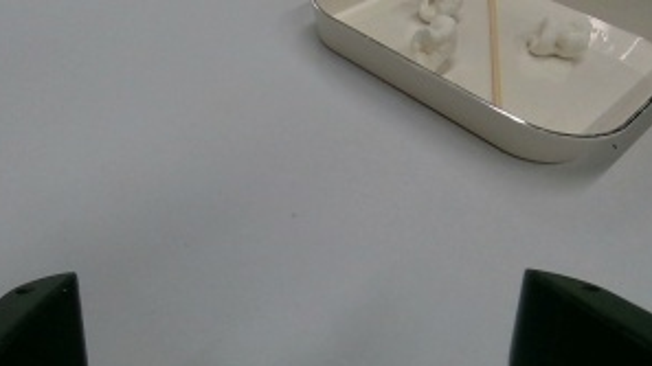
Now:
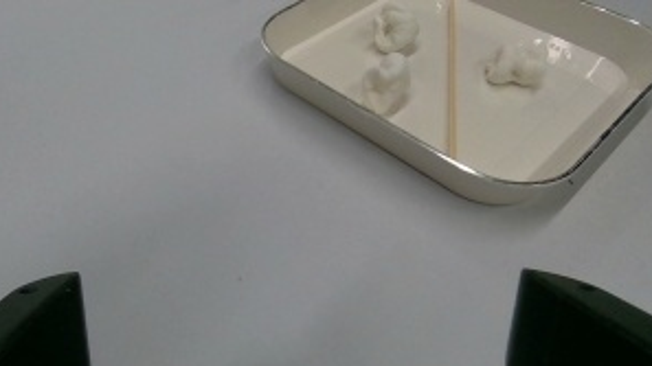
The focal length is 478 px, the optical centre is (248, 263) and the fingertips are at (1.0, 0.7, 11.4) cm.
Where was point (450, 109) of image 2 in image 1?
[494, 75]
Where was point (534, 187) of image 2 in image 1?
[585, 141]
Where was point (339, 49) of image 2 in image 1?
[385, 16]
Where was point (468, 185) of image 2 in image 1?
[519, 138]
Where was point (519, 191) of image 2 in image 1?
[569, 145]
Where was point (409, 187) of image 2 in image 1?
[457, 142]
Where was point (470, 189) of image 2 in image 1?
[520, 144]
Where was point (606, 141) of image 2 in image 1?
out of view
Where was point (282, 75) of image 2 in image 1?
[329, 36]
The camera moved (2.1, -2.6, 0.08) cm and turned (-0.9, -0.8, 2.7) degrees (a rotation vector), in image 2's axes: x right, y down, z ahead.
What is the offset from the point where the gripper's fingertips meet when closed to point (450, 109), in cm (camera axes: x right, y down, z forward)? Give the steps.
In image 1: (494, 75)
Lens distortion: small
Without the rotation = (494, 75) rotated by (0.9, 0.8, -2.7) degrees = (495, 53)
Parallax in y = 53 − 109 = -56 px
Pixels from centre = 53 − 263 = -210 px
Depth = (focal length × move down − pixels from centre × move ahead) / parallax = (478 × (-2.6) − (-210) × 0.08) / (-56) = (-1242.8 − (-16.8)) / (-56) = -1226 / (-56) = 21.9 cm
Right of the camera = (x − centre x) × depth / focal length = (450 − 248) × 21.9 / 478 = 9.3 cm
Down from the camera = (y − centre y) × depth / focal length = (109 − 263) × 21.9 / 478 = -7.1 cm
Offset = (right, down, depth) − fingertips = (9.3, -7.1, 21.9) − (1.0, 0.7, 11.4) = (8.3, -7.8, 10.5) cm
Between the fingers? no
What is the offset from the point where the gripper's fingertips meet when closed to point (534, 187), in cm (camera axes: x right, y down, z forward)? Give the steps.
In image 1: (585, 141)
Lens distortion: small
Without the rotation = (585, 141) rotated by (0.9, 0.8, -2.7) degrees = (590, 116)
Parallax in y = 116 − 187 = -71 px
Pixels from centre = 116 − 263 = -147 px
Depth = (focal length × move down − pixels from centre × move ahead) / parallax = (478 × (-2.6) − (-147) × 0.08) / (-71) = (-1242.8 − (-11.76)) / (-71) = -1231.04 / (-71) = 17.3 cm
Right of the camera = (x − centre x) × depth / focal length = (534 − 248) × 17.3 / 478 = 10.4 cm
Down from the camera = (y − centre y) × depth / focal length = (187 − 263) × 17.3 / 478 = -2.8 cm
Offset = (right, down, depth) − fingertips = (10.4, -2.8, 17.3) − (1.0, 0.7, 11.4) = (9.4, -3.5, 5.9) cm
Between the fingers? no
